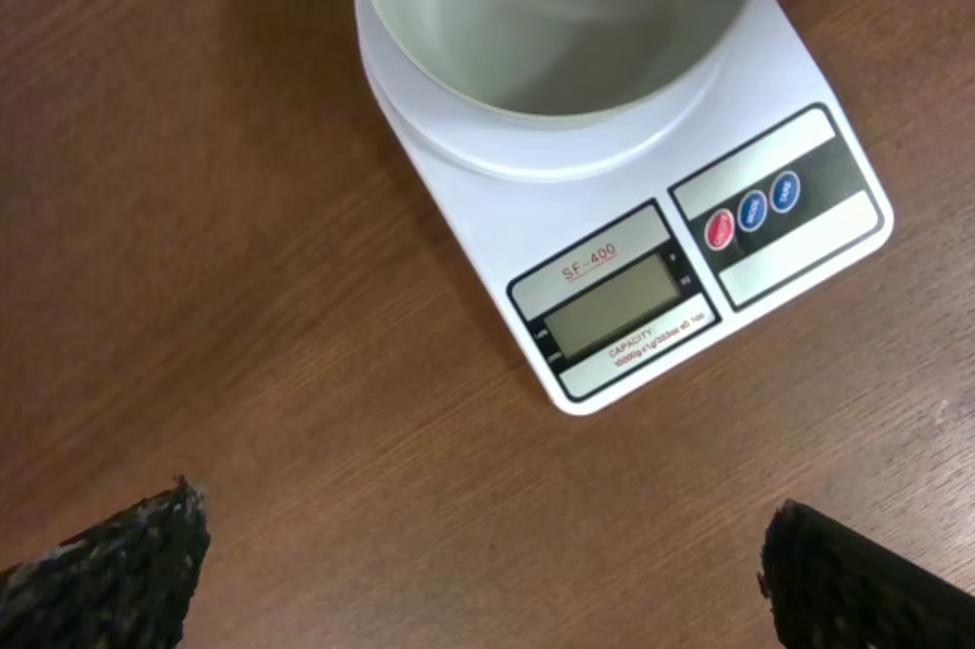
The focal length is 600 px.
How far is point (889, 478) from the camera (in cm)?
24.5
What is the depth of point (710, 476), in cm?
25.0
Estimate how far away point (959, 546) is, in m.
0.243
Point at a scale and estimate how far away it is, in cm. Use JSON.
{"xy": [647, 224], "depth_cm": 23.2}
